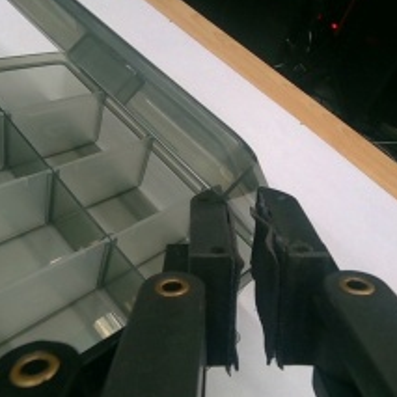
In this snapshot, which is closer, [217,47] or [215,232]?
[215,232]

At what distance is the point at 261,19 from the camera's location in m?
1.467

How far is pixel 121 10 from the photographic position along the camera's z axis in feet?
1.464

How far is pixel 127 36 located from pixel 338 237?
0.282m

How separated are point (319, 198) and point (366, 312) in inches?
10.48

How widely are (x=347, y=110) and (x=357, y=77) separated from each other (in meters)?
0.143

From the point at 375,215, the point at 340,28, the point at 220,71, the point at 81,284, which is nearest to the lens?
the point at 81,284

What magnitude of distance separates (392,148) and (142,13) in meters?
1.619

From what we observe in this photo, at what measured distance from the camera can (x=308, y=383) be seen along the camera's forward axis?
208 mm

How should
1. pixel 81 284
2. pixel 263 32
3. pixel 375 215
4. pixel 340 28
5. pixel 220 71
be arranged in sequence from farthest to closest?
pixel 340 28, pixel 263 32, pixel 220 71, pixel 375 215, pixel 81 284

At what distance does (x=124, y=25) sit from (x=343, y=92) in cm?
156.7

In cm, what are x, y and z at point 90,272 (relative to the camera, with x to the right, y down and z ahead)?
(-5.0, 3.4, 18.8)

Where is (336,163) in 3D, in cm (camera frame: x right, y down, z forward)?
(12.4, -3.2, 36.1)

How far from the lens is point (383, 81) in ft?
5.006

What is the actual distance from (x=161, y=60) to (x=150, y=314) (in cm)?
36.6

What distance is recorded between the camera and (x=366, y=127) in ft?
5.669

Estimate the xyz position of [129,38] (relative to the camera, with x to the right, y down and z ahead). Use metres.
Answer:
(-0.069, -0.161, 0.406)

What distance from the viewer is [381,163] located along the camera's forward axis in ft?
1.398

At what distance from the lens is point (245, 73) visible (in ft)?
1.554

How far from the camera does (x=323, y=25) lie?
5.852 feet

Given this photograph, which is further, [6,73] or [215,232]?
[6,73]

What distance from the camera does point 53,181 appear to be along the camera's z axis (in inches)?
7.91

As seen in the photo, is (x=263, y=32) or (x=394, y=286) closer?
(x=394, y=286)
